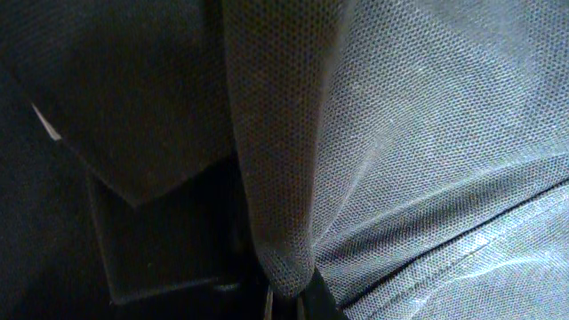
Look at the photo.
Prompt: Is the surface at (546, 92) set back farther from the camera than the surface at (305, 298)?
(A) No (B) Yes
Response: B

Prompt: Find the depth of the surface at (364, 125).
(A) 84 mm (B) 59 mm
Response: A

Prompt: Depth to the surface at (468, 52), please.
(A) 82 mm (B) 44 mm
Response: A

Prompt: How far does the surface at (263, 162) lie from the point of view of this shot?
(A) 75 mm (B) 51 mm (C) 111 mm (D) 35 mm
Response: A

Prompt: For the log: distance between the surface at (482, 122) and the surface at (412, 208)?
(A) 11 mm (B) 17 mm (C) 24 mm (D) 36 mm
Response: D

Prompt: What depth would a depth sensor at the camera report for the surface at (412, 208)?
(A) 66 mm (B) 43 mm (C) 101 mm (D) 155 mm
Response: C

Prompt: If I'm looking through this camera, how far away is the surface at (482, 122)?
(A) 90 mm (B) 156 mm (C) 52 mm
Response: A

